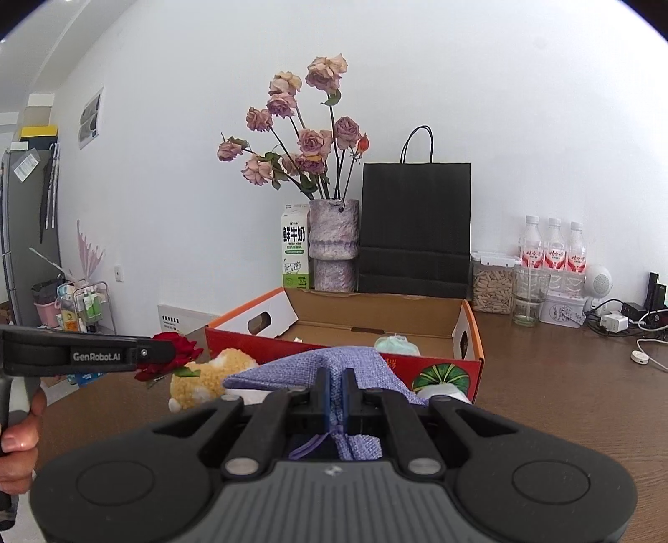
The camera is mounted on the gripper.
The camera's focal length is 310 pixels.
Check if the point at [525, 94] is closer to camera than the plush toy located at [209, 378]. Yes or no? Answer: No
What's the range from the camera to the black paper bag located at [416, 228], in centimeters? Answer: 67 cm
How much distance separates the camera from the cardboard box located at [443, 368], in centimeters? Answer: 29 cm
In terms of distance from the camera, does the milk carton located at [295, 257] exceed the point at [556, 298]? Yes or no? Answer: Yes
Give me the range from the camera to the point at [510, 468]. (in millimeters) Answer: 50 mm
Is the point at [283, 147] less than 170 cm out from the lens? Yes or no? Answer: Yes
